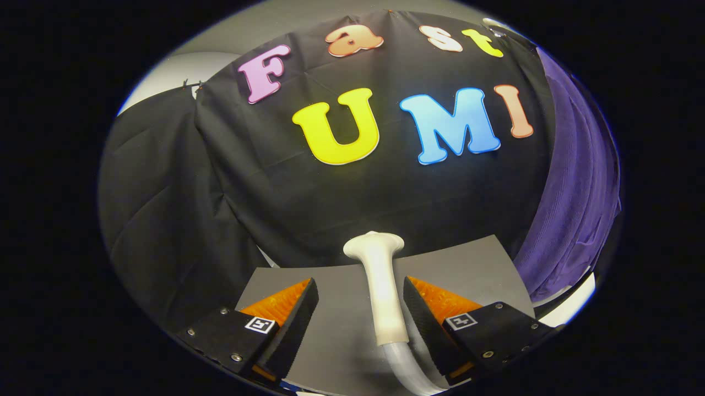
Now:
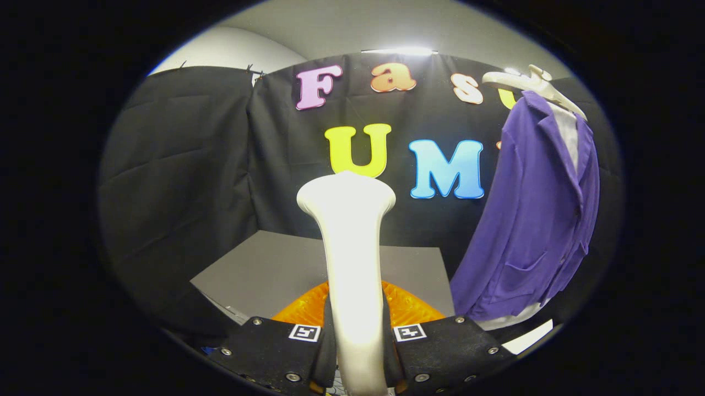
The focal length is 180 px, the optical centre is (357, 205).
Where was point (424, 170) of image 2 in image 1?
[428, 130]
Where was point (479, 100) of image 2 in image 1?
[459, 48]
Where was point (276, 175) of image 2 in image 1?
[255, 185]
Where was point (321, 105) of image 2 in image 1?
[277, 90]
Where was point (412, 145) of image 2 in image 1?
[403, 104]
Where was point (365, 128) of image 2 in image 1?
[340, 99]
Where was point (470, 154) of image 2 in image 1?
[473, 103]
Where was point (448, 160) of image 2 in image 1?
[451, 113]
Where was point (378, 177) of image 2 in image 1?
[374, 151]
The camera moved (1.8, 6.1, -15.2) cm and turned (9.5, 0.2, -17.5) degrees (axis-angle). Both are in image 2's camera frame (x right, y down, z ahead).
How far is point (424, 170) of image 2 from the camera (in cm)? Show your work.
Same point in image 1: (428, 130)
Lens distortion: too large to triangulate
Estimated depth ≈ 76.0 cm
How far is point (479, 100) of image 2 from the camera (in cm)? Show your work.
Same point in image 1: (459, 48)
Lens distortion: too large to triangulate
Estimated depth ≈ 58.4 cm
